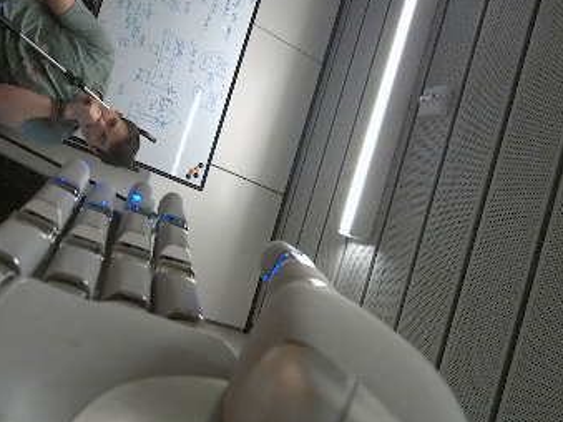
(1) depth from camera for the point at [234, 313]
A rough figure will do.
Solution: 2.4 metres.
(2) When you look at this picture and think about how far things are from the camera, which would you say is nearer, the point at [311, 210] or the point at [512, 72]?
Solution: The point at [512, 72].
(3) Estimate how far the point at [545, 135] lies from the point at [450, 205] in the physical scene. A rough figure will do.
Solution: 0.3 metres.
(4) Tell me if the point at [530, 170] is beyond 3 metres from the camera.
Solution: No.
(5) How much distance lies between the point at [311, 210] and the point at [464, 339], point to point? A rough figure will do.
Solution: 1.0 metres.
